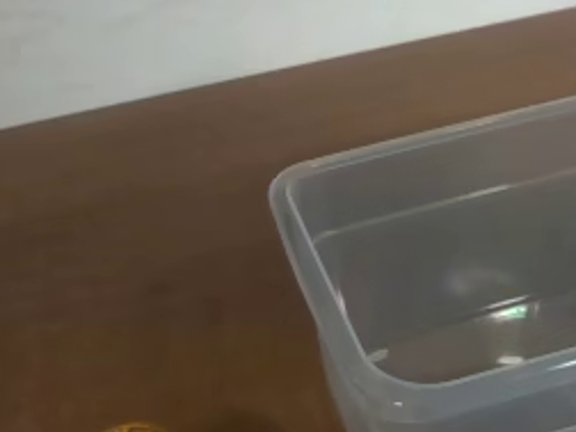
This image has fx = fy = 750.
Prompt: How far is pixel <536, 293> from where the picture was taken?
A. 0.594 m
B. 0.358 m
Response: B. 0.358 m

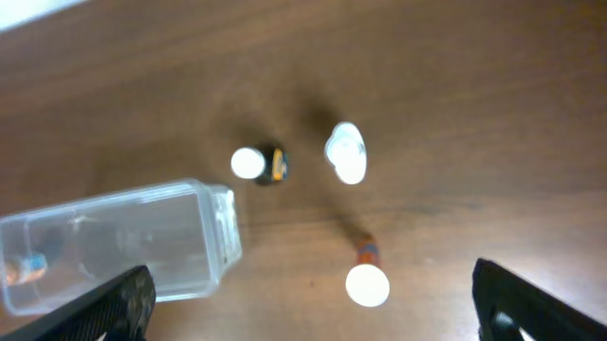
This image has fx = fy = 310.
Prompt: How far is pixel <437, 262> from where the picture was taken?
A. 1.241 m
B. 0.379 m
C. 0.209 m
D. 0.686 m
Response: B. 0.379 m

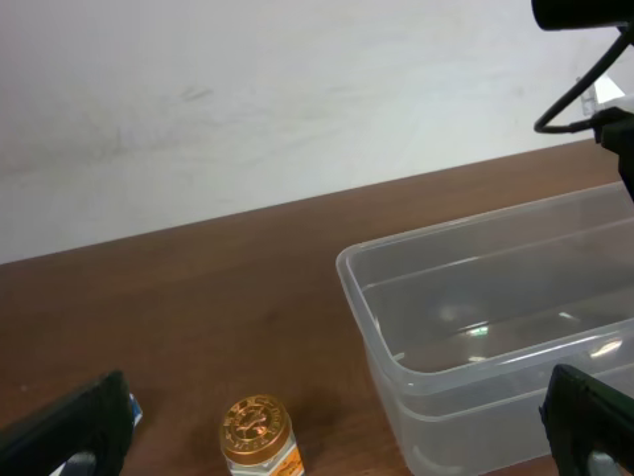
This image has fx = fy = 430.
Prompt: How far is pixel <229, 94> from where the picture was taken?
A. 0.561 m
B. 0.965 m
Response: A. 0.561 m

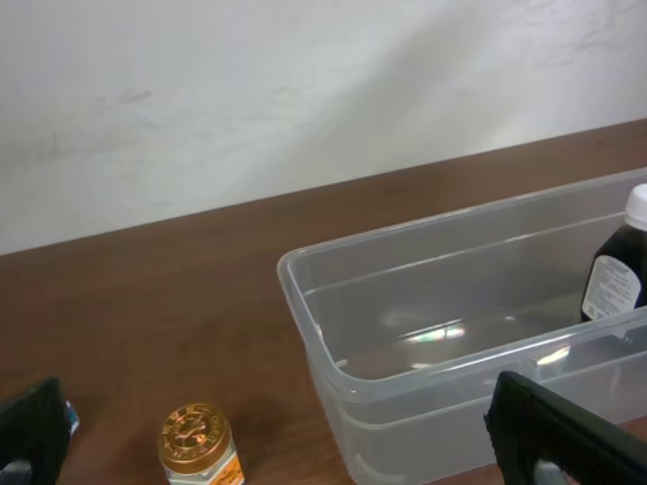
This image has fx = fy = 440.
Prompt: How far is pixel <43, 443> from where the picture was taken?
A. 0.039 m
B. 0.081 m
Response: B. 0.081 m

